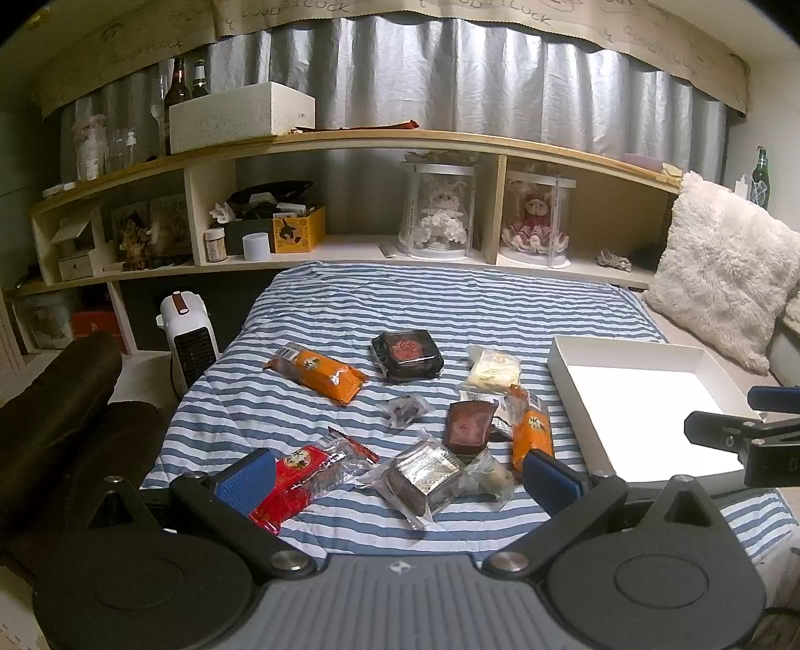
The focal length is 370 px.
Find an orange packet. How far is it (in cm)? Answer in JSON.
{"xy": [326, 375], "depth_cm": 43.0}
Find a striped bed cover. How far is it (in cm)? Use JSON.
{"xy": [243, 407], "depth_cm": 39.4}
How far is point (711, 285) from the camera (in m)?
0.579
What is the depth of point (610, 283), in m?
0.800
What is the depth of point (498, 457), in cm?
38.7
